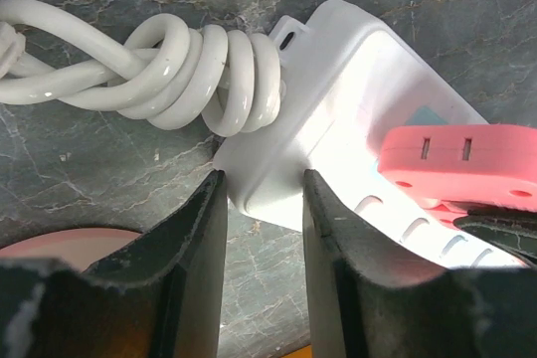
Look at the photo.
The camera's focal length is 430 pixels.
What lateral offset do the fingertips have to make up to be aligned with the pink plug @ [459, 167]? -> Right 2 inches.
